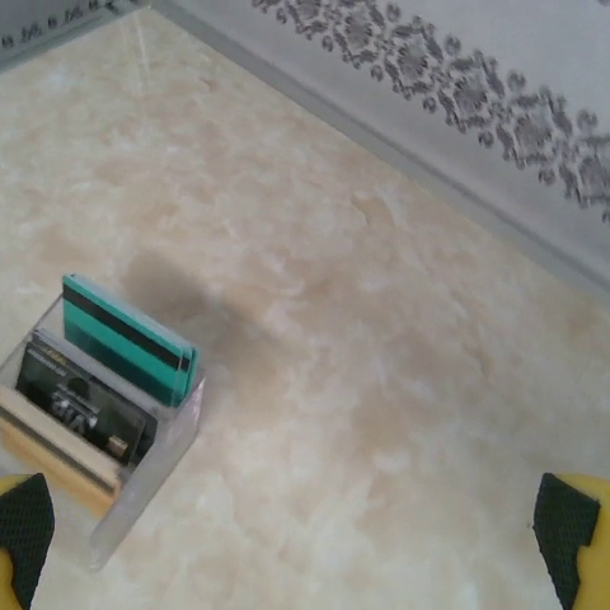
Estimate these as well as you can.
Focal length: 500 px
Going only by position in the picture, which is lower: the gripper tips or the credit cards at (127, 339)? the gripper tips
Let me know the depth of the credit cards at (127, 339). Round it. 28 cm
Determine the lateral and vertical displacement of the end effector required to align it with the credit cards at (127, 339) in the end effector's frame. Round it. 9 cm left, 7 cm down
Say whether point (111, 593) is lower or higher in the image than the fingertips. lower
